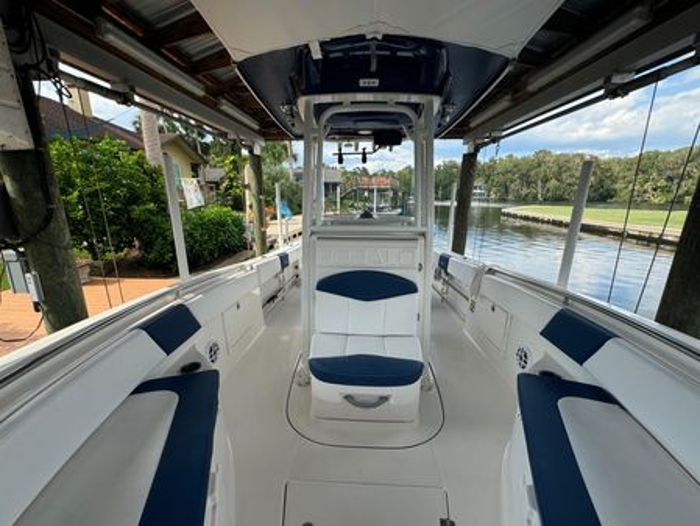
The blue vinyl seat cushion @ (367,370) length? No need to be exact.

81 cm.

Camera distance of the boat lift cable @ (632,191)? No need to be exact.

275 cm.

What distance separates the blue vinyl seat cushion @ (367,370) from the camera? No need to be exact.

260 cm.

